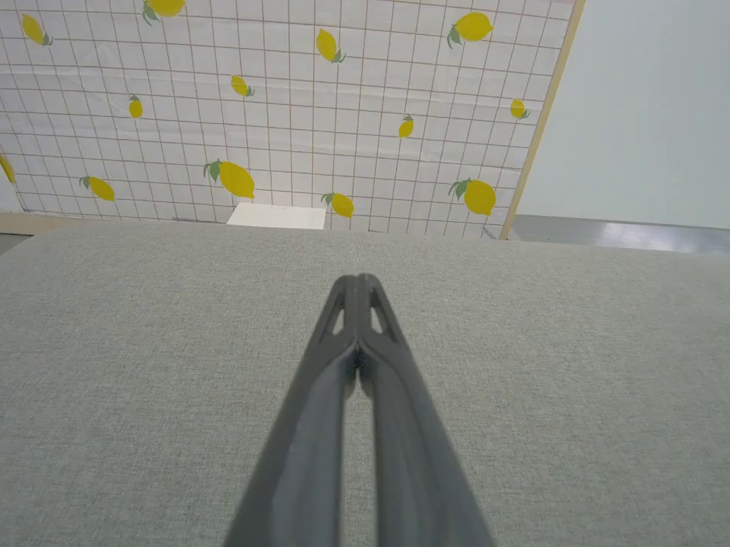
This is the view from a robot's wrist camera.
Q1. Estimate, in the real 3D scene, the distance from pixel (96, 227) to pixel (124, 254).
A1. Approx. 8.9cm

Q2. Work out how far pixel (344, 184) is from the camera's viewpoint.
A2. Approx. 87.3cm

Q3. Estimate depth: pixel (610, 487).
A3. Approx. 19.6cm

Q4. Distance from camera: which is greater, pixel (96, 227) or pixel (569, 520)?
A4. Pixel (96, 227)

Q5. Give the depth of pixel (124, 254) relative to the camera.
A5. Approx. 33.7cm

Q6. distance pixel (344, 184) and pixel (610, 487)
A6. Approx. 76.9cm

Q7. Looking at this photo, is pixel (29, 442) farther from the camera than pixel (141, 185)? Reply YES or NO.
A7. NO

